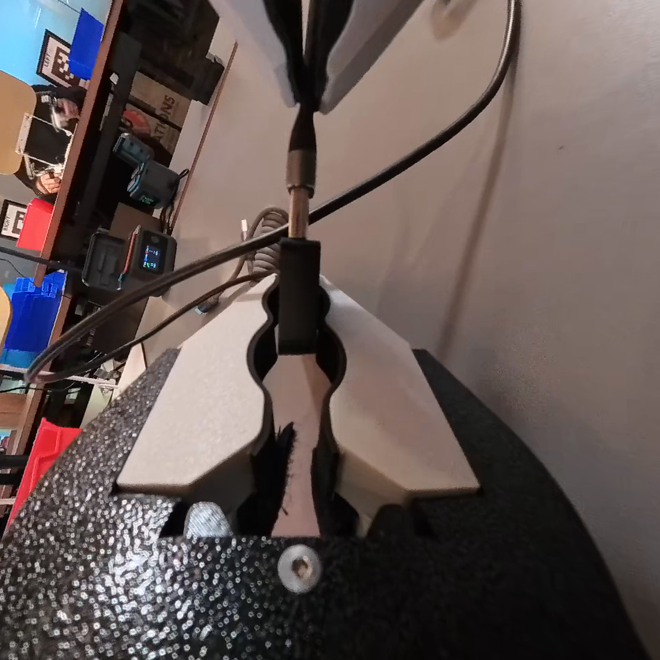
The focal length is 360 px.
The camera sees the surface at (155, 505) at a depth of 5.9 centimetres.
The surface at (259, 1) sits 6.3 centimetres from the camera.
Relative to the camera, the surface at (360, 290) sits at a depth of 18.4 centimetres.
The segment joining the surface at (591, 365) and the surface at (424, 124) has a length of 13.0 centimetres.
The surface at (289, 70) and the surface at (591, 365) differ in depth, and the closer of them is the surface at (289, 70).
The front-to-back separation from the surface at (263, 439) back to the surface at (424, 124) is 10.4 centimetres.
